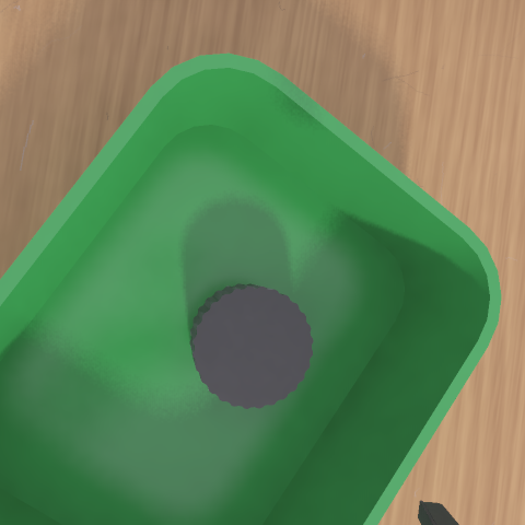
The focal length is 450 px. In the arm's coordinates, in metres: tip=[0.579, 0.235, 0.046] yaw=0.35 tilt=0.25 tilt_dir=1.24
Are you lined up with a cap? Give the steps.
Cap: pixel (251, 345)
Where the gripper would land: (177, 374)
Error right in the image ≈ 0.032 m
Error up in the image ≈ 0.020 m
Image right, in the arm's axes = (cos(yaw), sin(yaw)) = (cos(0.35), sin(0.35)) = (0.939, 0.343)
Image up, in the arm's axes = (-sin(yaw), cos(yaw)) = (-0.343, 0.939)
Move = error right * image right + error up * image up = 0.032 * (0.939, 0.343) + 0.020 * (-0.343, 0.939) = (0.023, 0.030) m
Goal = tip + move = (0.579, 0.235) + (0.023, 0.030) = (0.602, 0.265) m
Distance to move = sqrt(0.023^2 + 0.030^2) = 0.038 m
Lined up (within 0.02 m)? 0.038 >= 0.02, so no
